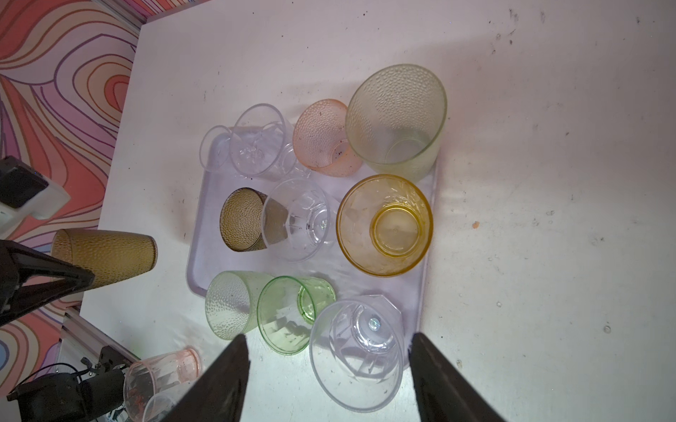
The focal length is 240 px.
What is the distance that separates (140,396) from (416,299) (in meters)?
0.416

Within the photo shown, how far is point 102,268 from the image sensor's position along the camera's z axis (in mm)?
292

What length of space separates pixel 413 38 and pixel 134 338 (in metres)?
0.687

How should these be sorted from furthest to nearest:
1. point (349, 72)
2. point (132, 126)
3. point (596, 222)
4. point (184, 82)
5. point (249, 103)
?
point (132, 126), point (184, 82), point (249, 103), point (349, 72), point (596, 222)

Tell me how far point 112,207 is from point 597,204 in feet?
2.749

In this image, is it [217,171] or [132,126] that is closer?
[217,171]

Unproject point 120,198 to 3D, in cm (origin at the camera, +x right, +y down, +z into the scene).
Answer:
(-51.1, -2.7, 53.3)

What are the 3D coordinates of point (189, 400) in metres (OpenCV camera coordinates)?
(-0.040, 0.047, 0.062)

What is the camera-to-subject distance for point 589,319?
0.732 feet

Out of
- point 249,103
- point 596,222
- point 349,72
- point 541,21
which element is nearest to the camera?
point 596,222

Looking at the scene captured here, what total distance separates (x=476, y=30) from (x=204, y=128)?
0.454 m

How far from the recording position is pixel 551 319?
0.760 feet

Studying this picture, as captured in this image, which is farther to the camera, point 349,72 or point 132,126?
point 132,126

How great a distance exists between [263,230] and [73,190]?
0.644 meters

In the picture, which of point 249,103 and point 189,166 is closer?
point 249,103

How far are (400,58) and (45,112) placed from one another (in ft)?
2.503

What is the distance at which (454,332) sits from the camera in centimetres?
25.8

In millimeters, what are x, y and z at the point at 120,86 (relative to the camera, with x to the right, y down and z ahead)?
(-584, -314, 608)

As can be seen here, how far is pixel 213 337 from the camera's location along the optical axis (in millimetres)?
380

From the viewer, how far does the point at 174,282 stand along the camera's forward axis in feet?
1.408

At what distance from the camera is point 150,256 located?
0.345 meters

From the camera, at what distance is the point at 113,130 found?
0.607 meters

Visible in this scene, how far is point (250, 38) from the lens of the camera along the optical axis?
1.423 ft
